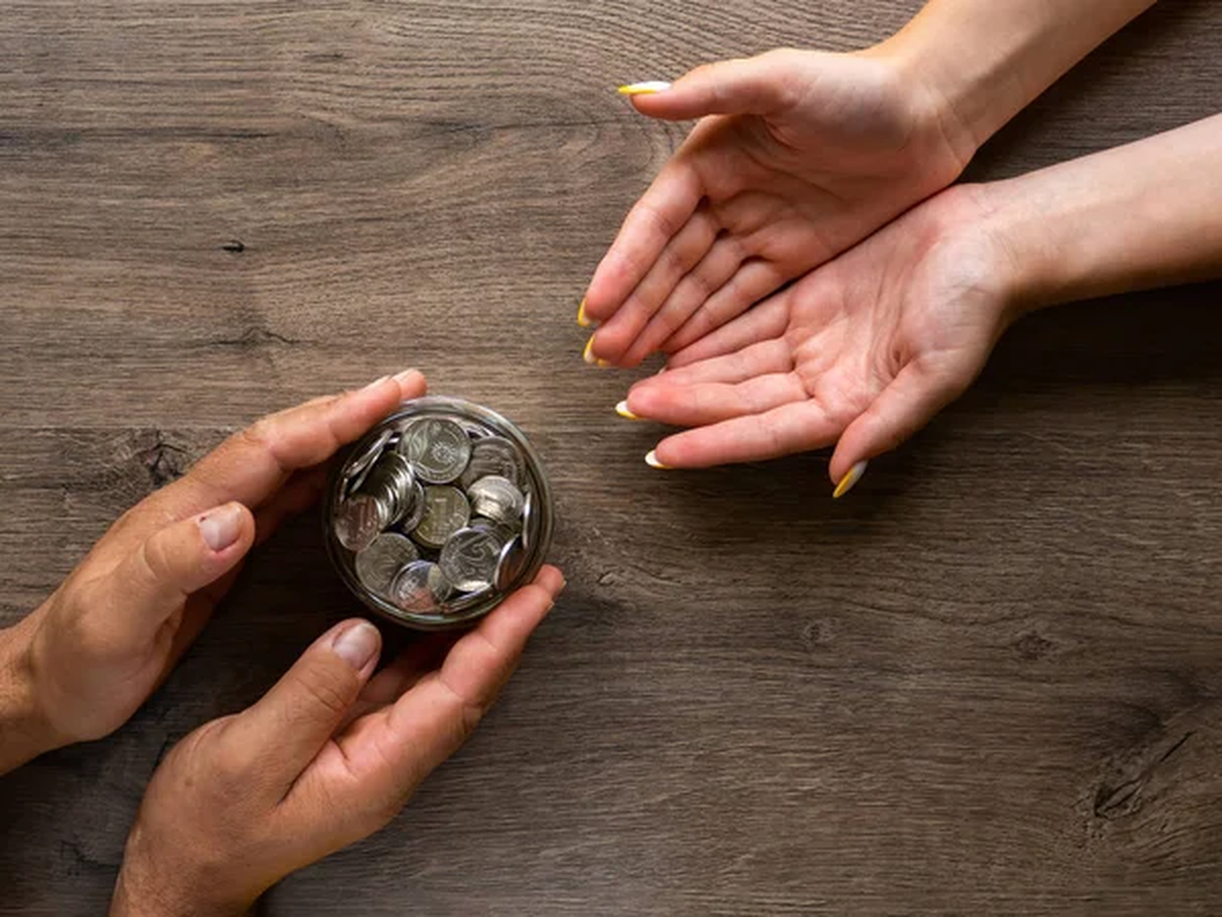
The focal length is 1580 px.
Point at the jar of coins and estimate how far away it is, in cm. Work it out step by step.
Position in the image: (438, 514)
Opposite edges: (357, 596), (520, 430)
Size in pixels = √((520 − 357)² + (596 − 430)²) = 233 px
Real size ≈ 8.6 cm
Depth = focal length × real size / size in pixels = 1580 × 8.6 / 233 = 58.3 cm
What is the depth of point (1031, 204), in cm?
60.2
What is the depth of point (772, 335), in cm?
62.1
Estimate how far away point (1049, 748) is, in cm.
63.5
